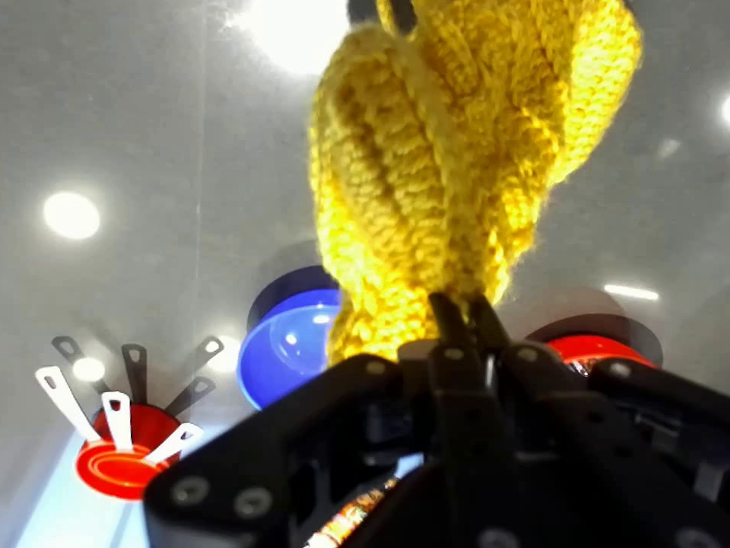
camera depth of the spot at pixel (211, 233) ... 40.4 centimeters
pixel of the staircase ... No staircase in this image
